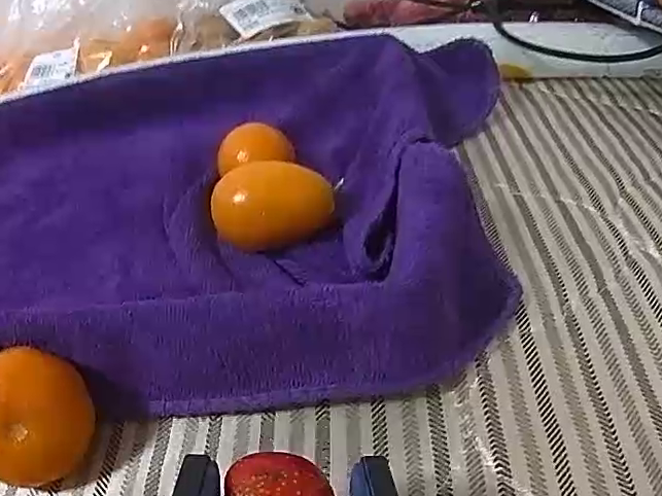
1. If the robot visits the yellow-orange oval fruit @ (263, 206) first and then the orange fruit @ (23, 411), which way does it travel between them, left or right?
left
2. If you tore the picture into two strips with a vertical tear separating the orange fruit @ (23, 411) from the yellow-orange oval fruit @ (263, 206), which strip would the orange fruit @ (23, 411) be on, the right or left strip?
left
3. Which of the orange fruit @ (23, 411) or the yellow-orange oval fruit @ (263, 206) leaves more empty space between itself and the bottom of the image?
the yellow-orange oval fruit
